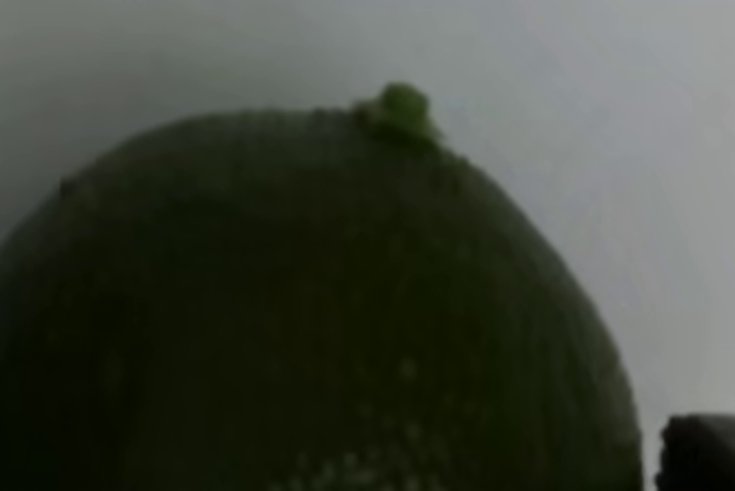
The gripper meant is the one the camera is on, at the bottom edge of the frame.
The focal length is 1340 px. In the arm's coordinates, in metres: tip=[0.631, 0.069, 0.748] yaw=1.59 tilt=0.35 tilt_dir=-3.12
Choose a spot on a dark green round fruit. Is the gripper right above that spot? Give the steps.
Dark green round fruit: at (258, 398)
Spot straight below the gripper: (251, 470)
Gap right in the image ≈ -0.001 m
Gap up in the image ≈ 0.015 m
Image right, in the arm's axes = (cos(yaw), sin(yaw)) = (cos(1.59), sin(1.59)) = (-0.019, 1.000)
Image up, in the arm's axes = (-sin(yaw), cos(yaw)) = (-1.000, -0.019)
Move = gap right × image right + gap up × image up = -0.001 × (-0.019, 1.000) + 0.015 × (-1.000, -0.019) = (-0.015, -0.001) m
Target = tip + move = (0.631, 0.069) + (-0.015, -0.001) = (0.616, 0.068) m
Distance to move = √((-0.015)² + (-0.001)²) = 0.015 m
Lined up (within 0.02 m)? 0.015 < 0.02, so yes
